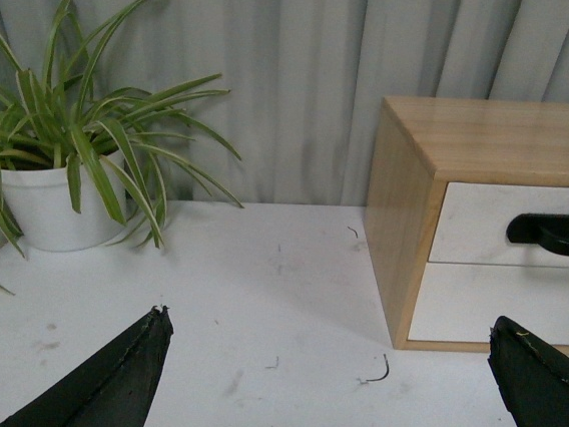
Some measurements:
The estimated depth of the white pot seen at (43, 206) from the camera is 20.2in.
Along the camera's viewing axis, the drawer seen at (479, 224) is 13.5in out.
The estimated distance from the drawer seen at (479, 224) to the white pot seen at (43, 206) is 19.9in.
